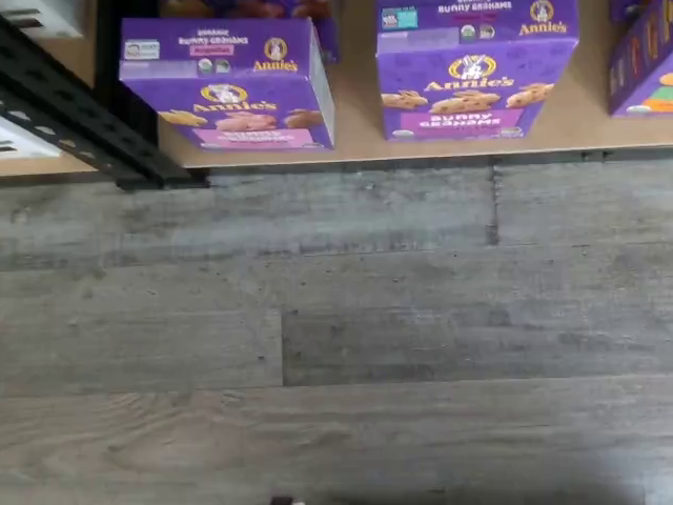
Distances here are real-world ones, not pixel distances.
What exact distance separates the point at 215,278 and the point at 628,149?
472 millimetres

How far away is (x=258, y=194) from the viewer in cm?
72.2

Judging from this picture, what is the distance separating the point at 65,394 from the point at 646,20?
0.683 meters

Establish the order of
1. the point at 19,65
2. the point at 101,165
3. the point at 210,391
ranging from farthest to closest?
the point at 210,391 → the point at 101,165 → the point at 19,65

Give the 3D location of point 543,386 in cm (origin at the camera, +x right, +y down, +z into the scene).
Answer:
(20.5, 12.7, 66.2)

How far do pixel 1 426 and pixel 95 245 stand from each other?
225mm

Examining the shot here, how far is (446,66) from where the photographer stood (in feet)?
1.526

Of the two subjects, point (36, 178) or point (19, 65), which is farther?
point (36, 178)

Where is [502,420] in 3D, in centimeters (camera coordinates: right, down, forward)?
(16.2, 16.2, 66.1)

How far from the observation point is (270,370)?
2.270ft

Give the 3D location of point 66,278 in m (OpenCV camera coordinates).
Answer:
(-0.319, 0.016, 0.729)

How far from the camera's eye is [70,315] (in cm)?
72.2

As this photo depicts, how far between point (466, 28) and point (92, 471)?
1.930 ft

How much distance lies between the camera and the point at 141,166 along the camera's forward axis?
66.9 cm

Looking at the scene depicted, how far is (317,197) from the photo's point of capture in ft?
2.342

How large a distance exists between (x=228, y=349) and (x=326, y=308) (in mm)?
117

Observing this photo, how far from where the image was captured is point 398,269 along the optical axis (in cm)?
69.3

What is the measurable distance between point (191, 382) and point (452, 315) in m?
0.295

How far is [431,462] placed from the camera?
2.173ft

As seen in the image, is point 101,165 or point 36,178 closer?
point 101,165

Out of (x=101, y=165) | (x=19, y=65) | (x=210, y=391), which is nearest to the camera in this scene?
(x=19, y=65)

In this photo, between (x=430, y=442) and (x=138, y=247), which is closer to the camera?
(x=430, y=442)

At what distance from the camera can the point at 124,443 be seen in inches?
27.46
